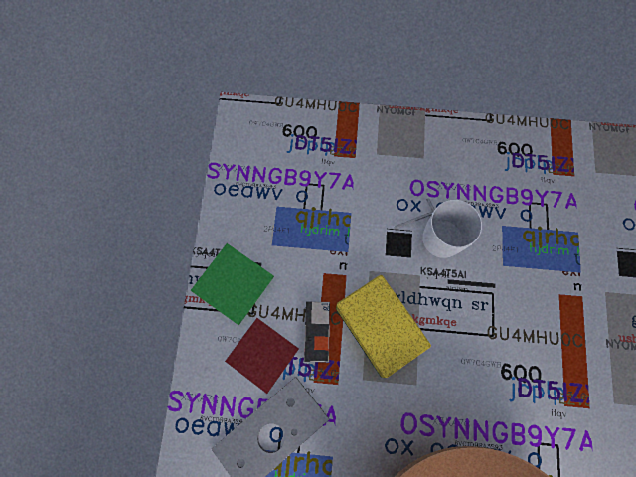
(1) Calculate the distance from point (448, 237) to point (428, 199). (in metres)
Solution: 0.06m.
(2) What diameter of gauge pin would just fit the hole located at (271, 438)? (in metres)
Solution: 0.03m.
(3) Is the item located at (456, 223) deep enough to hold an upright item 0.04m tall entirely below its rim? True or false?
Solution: True.
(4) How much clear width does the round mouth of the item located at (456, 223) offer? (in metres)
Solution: 0.06m.
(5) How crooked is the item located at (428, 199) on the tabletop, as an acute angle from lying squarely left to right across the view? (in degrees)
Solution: 22°.
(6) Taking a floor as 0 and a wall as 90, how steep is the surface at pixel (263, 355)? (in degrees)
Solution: 0°.
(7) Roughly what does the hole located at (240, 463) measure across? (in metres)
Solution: 0.01m.
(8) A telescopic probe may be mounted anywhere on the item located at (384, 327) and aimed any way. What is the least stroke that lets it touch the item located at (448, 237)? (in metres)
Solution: 0.08m.
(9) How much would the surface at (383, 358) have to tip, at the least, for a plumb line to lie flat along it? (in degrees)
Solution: 90°.
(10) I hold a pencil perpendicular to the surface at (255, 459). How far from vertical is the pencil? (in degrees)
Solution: 0°.
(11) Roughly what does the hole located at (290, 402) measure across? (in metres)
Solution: 0.01m.
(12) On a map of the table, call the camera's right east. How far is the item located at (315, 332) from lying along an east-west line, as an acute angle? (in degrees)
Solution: 89°.
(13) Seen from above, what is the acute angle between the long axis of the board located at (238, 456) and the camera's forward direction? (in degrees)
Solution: 50°.
